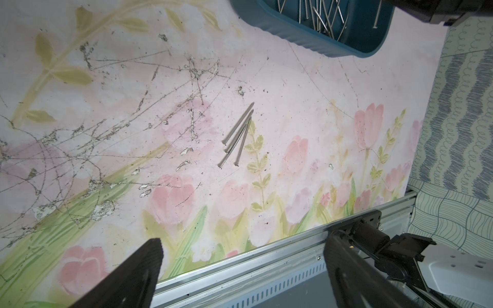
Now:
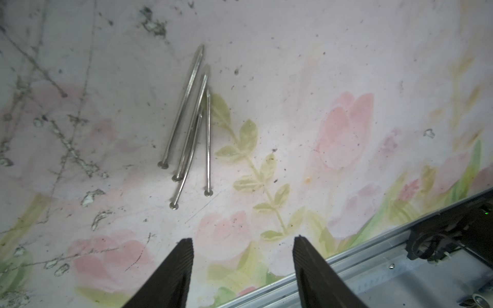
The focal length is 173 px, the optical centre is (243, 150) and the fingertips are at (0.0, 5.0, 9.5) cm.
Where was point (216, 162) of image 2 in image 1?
[243, 151]
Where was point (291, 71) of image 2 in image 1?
[279, 120]
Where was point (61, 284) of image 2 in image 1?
[138, 204]
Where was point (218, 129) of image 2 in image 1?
[249, 135]
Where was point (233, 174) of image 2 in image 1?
[248, 159]
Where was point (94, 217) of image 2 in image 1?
[181, 163]
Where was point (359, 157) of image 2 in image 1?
[302, 169]
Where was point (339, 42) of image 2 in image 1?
[297, 115]
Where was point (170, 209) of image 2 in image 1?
[216, 170]
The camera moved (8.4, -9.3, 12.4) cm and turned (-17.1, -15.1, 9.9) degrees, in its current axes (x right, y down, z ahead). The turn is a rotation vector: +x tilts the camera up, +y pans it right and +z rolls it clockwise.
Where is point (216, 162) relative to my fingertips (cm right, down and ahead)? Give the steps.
In image 1: (243, 151)
Lens distortion: small
Corrected for the turn = (243, 151) rotated by (17.1, 15.1, -9.9) degrees = (286, 93)
Shift in x = 286 − 216 = 70 px
Pixels from centre = 286 − 243 = 43 px
Depth = (focal length × move right − pixels from centre × move ahead) ÷ shift = (173 × 8.4 − 43 × 12.4) ÷ 70 = (1453.2 − 533.2) ÷ 70 = 920 ÷ 70 = 13.1 cm
Right of the camera = (x − centre x) × depth ÷ focal length = (216 − 243) × 13.1 ÷ 173 = -2.0 cm
Down from the camera = (y − centre y) × depth ÷ focal length = (162 − 150) × 13.1 ÷ 173 = 0.9 cm
Offset = (right, down, depth) − fingertips = (-2.0, 0.9, 13.1) − (0.0, 5.0, 9.5) = (-2.0, -4.1, 3.6) cm
Between the fingers? no
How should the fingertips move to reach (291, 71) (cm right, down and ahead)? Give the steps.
In image 1: (279, 120)
Lens distortion: small
Corrected for the turn = (279, 120) rotated by (17.1, 15.1, -9.9) degrees = (326, 44)
Shift in x = 326 − 291 = 35 px
Pixels from centre = 326 − 243 = 83 px
Depth = (focal length × move right − pixels from centre × move ahead) ÷ shift = (173 × 8.4 − 83 × 12.4) ÷ 35 = (1453.2 − 1029.2) ÷ 35 = 424 ÷ 35 = 12.1 cm
Right of the camera ≈ 3.3 cm
Down from the camera ≈ -5.1 cm
Offset = (right, down, depth) − fingertips = (3.3, -5.1, 12.1) − (0.0, 5.0, 9.5) = (3.3, -10.1, 2.6) cm
Between the fingers? no
